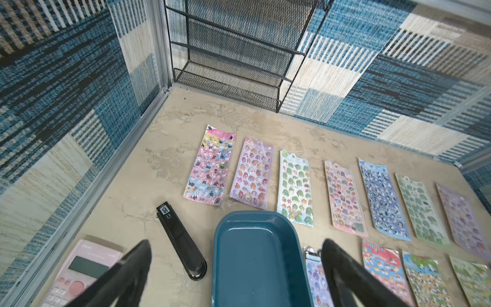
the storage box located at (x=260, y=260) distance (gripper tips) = 12 in
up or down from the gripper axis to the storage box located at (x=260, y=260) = down
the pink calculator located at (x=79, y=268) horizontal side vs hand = left
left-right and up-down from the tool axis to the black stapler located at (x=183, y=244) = left 4 in / down 7 in
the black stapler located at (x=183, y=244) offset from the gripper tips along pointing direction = 5 in
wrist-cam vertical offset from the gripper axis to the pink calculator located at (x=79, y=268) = down 8 in
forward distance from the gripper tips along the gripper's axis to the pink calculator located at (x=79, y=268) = 4 in
